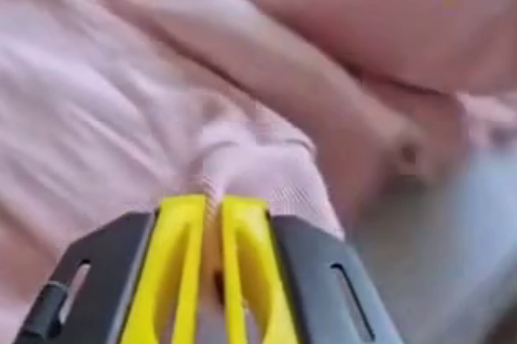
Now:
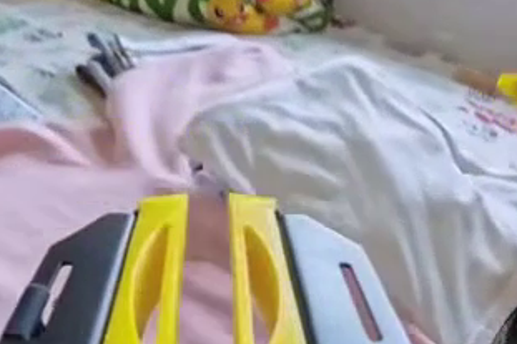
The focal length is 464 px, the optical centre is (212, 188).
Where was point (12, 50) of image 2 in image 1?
out of view
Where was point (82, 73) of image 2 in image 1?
out of view
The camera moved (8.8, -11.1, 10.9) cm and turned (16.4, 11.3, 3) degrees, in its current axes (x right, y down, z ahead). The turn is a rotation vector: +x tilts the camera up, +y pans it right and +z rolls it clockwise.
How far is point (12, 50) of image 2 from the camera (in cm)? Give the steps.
Match in image 1: out of view, so can't triangulate
Estimated depth ~ 109.7 cm
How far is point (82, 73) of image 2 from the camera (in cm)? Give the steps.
Match in image 1: out of view, so can't triangulate
Estimated depth ~ 92.5 cm
